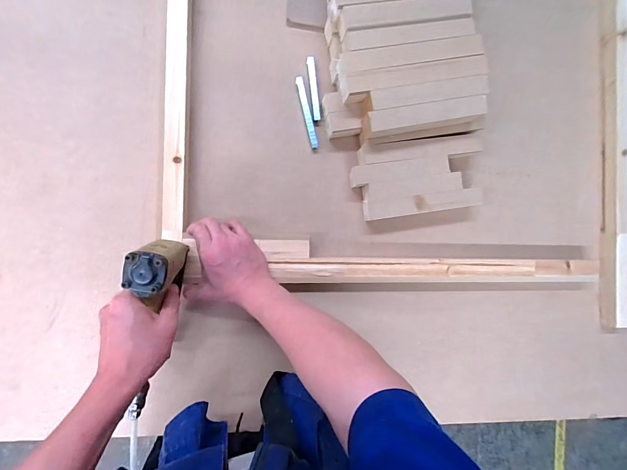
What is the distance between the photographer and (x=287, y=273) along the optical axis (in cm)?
51.5

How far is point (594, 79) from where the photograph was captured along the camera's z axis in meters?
0.630

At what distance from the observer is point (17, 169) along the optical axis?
489 millimetres

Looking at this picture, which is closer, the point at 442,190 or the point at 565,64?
the point at 442,190

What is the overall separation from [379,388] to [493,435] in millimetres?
1479

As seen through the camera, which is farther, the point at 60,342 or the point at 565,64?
the point at 565,64

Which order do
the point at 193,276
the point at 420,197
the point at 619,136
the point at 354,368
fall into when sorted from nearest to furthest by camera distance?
the point at 354,368 → the point at 193,276 → the point at 420,197 → the point at 619,136

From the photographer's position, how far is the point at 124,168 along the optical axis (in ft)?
1.664

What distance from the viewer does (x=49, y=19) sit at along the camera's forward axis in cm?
50.2

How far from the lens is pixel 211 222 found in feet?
1.571

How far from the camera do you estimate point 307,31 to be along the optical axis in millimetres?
545

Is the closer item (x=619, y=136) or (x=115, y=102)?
(x=115, y=102)

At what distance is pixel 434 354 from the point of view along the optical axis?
58.2cm

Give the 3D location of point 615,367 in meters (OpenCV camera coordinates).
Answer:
(0.575, 0.253, 0.614)

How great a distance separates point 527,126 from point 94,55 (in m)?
0.751

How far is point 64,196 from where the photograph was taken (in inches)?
19.41

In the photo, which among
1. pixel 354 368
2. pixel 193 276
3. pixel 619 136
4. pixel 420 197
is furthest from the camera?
pixel 619 136

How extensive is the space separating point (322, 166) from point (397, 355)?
355mm

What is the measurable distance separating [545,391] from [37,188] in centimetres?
93.6

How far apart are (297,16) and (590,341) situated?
80.4cm

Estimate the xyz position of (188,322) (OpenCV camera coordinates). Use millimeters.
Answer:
(-207, 146, 535)

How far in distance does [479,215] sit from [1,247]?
782 mm

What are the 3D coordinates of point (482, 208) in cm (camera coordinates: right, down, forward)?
(31.1, -4.9, 59.5)
